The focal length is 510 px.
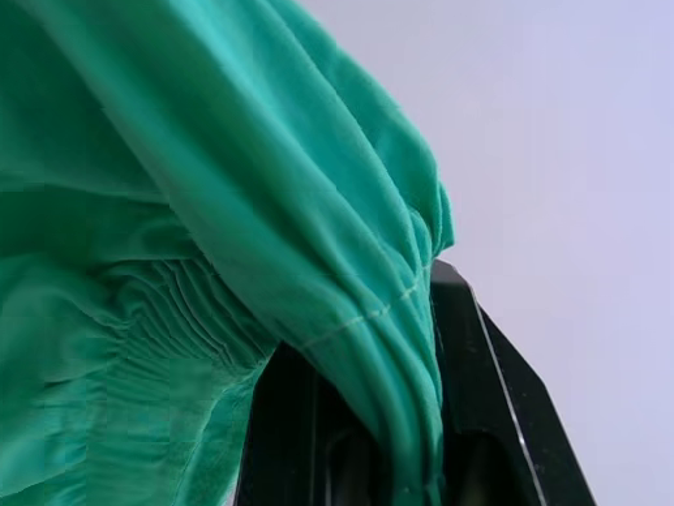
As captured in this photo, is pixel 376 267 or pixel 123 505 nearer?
pixel 376 267

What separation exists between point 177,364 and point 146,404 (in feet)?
0.053

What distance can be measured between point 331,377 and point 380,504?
17 millimetres

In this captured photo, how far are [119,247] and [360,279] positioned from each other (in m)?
0.055

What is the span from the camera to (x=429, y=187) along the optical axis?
0.259ft

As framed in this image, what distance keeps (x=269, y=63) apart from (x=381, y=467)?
0.054 meters

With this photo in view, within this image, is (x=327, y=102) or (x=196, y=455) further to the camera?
(x=196, y=455)

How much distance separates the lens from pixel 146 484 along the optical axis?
12.3 cm

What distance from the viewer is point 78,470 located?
0.390 ft

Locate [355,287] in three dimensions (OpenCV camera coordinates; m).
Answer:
(0.002, 0.004, 0.061)

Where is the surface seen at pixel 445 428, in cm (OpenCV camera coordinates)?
(1.3, 2.2, 6.3)

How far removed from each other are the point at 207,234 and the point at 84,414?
0.073 m

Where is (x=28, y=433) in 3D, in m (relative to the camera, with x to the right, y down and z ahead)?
(-0.066, 0.039, 0.109)

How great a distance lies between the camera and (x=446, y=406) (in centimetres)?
6.1

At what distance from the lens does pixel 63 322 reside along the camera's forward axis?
4.00 inches

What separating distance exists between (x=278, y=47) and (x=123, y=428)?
92 mm

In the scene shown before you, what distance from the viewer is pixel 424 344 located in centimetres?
6.2

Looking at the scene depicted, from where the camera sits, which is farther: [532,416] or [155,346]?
[155,346]

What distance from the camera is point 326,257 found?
61mm

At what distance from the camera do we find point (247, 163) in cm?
6.3

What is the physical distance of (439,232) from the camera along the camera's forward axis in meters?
0.082
